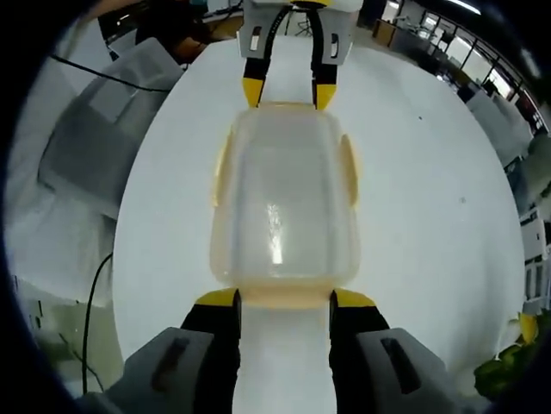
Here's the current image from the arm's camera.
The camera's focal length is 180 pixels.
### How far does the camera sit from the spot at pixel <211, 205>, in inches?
Approximately 8.1 inches.

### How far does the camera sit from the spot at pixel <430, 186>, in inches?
Approximately 9.0 inches.

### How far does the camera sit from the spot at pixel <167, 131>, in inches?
Approximately 10.0 inches.

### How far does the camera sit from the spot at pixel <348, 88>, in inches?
Approximately 12.1 inches.

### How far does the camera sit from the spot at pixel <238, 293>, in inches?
Approximately 4.1 inches.

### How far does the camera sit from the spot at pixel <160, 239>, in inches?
Approximately 7.4 inches.

